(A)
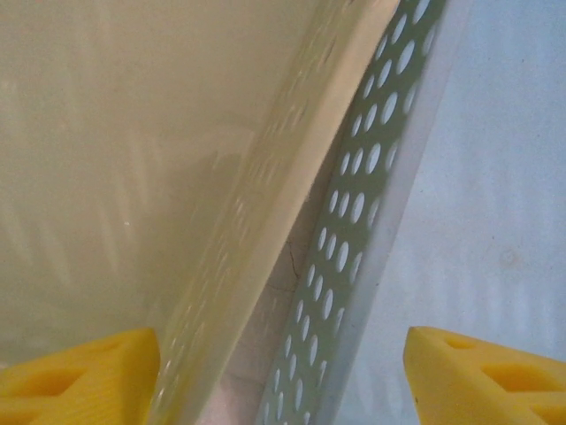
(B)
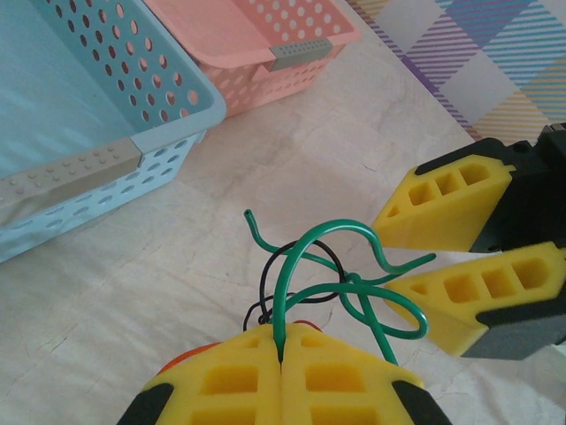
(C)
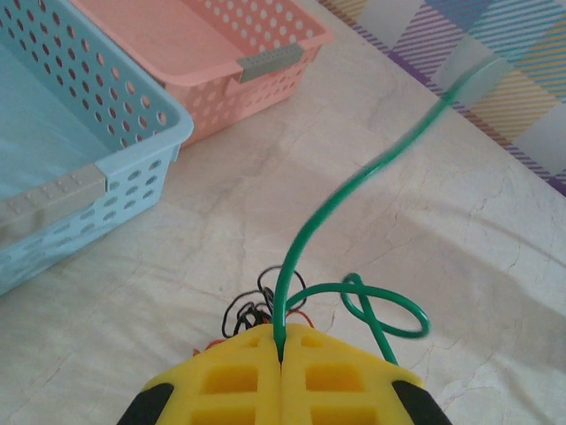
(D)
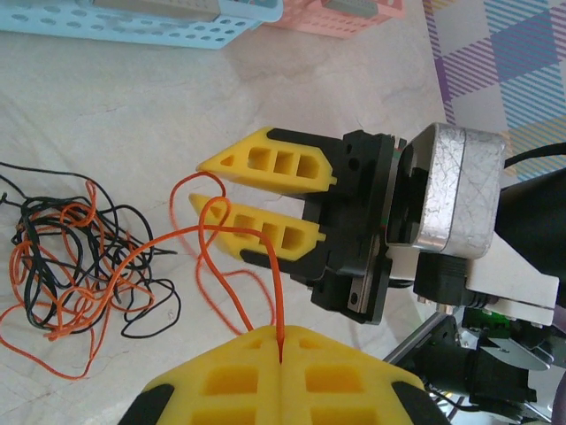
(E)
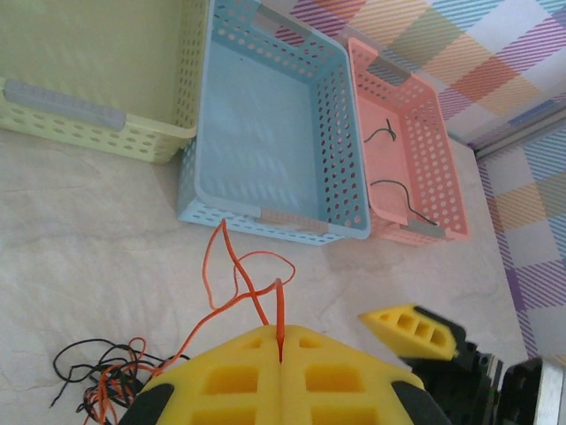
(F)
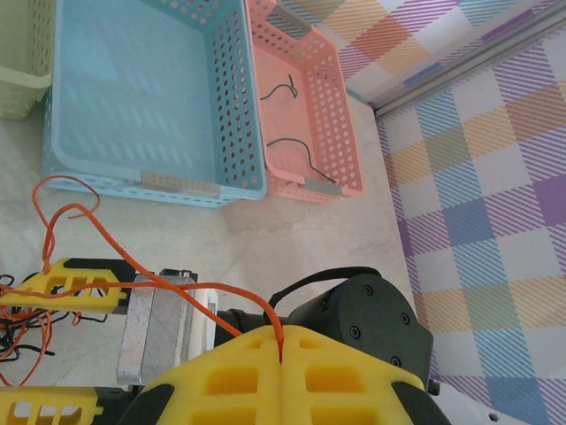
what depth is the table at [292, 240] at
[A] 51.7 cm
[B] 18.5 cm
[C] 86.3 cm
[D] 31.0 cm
A
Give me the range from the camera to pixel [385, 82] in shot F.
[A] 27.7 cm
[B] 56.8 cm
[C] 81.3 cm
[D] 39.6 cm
C
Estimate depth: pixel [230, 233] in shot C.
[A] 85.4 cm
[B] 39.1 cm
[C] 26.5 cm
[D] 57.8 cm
C
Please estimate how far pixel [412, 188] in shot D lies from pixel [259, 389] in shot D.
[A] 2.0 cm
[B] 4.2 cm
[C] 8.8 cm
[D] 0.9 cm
C
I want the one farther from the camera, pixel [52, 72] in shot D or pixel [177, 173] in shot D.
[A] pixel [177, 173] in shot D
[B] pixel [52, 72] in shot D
A
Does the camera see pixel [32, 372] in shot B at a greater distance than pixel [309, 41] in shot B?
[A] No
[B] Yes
A
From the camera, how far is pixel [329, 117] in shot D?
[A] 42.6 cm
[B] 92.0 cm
A
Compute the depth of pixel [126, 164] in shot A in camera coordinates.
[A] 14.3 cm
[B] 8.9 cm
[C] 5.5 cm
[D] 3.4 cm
A
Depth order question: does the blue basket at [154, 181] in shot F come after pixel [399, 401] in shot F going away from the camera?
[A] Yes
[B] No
A
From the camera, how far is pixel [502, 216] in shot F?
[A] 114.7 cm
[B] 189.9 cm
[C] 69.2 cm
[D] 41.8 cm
C
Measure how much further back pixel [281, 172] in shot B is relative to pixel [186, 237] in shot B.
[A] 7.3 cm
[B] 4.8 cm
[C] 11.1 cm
A
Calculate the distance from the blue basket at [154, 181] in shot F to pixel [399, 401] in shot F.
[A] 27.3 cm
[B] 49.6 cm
A
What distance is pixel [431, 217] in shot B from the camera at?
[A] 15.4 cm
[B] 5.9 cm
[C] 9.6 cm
A
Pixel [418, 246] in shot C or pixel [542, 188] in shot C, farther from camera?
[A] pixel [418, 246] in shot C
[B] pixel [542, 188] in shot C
B
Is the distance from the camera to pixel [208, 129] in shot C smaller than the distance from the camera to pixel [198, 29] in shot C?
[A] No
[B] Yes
B
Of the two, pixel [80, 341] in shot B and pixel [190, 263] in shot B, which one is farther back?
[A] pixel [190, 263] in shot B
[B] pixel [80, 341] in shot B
A
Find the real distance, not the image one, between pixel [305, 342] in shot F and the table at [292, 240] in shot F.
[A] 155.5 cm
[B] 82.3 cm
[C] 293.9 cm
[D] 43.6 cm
D
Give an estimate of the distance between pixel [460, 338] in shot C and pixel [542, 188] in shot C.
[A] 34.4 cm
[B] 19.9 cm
A
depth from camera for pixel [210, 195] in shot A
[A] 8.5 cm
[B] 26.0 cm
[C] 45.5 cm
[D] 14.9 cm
D
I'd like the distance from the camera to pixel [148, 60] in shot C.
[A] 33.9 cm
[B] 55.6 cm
A
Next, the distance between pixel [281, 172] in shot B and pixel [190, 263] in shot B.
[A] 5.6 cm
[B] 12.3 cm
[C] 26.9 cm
B
